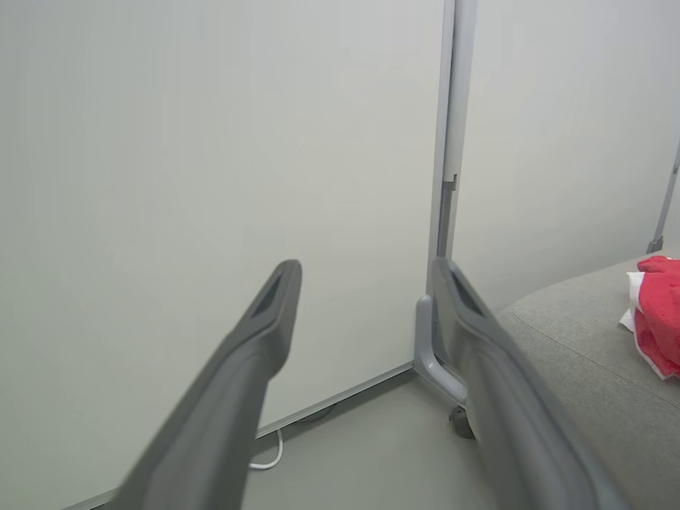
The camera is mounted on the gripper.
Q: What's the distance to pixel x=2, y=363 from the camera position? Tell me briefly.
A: The camera is 45.1cm from pixel x=2, y=363.
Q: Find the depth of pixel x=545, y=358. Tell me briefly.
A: It's roughly 42.9cm from the lens.
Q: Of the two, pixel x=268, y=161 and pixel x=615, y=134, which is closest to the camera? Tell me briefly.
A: The closer one is pixel x=268, y=161.
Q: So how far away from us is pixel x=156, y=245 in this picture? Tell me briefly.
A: That's 49.2cm.
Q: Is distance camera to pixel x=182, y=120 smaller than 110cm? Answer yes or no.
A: yes
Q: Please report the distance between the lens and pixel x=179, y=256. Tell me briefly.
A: Depth: 50.9cm.
